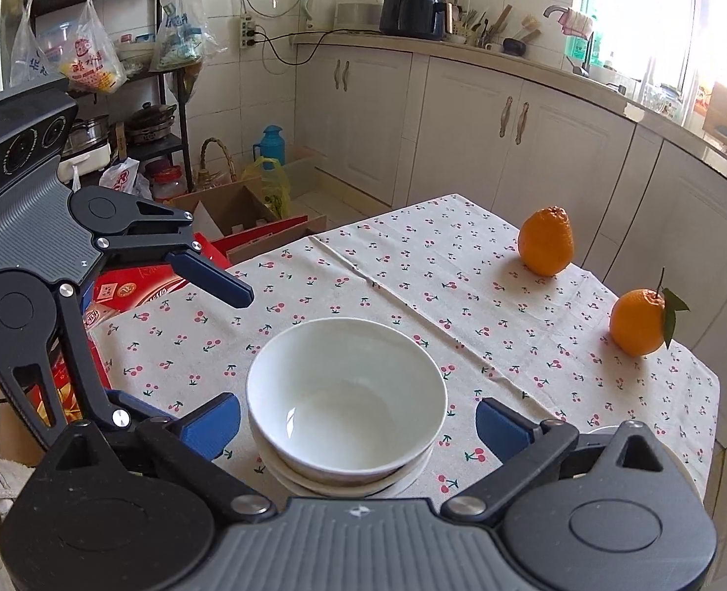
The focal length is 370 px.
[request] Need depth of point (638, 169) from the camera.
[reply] Maybe 76.0 centimetres.
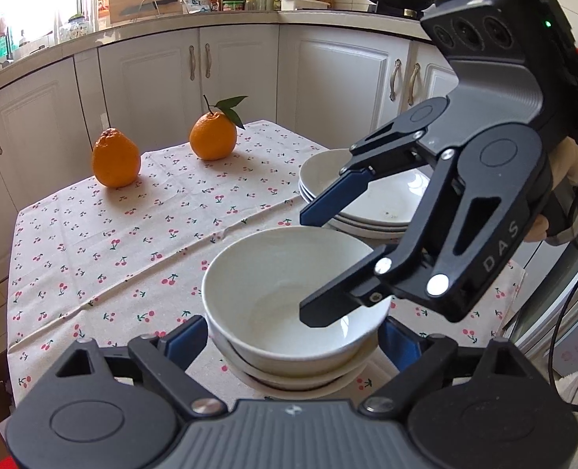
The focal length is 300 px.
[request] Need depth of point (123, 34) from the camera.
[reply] Maybe 68.0 centimetres.
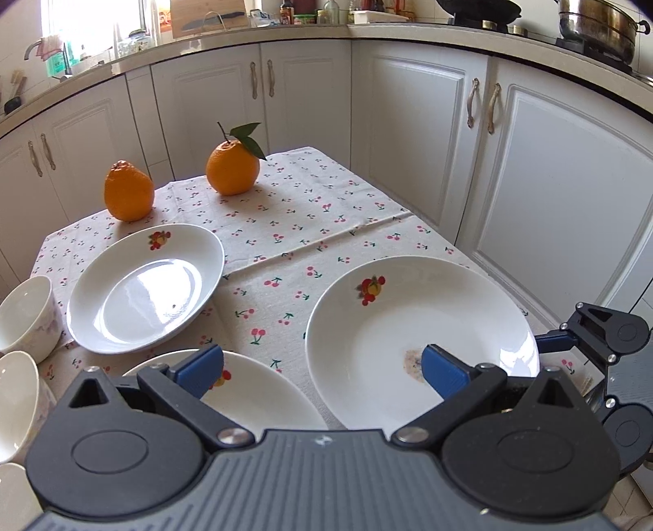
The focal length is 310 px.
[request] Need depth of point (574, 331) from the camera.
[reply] Maybe 18.0 centimetres.
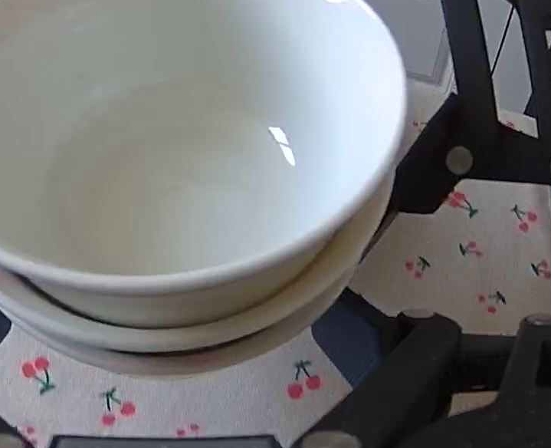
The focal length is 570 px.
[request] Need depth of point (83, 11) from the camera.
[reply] Maybe 14.2 centimetres.
